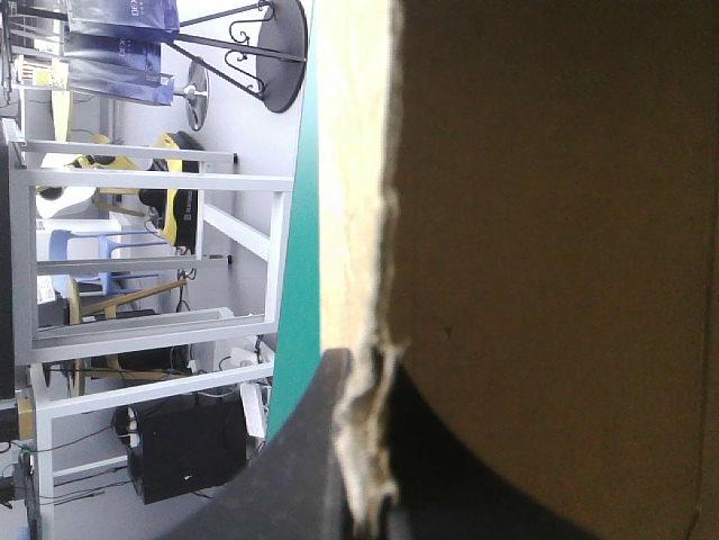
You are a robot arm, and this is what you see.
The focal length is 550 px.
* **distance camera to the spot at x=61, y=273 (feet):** 10
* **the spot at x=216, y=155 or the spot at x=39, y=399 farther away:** spot at x=216, y=155
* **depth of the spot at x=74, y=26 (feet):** 7
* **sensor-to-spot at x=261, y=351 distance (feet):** 8
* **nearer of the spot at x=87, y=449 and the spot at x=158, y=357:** spot at x=87, y=449
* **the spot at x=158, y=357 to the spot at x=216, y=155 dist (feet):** 4
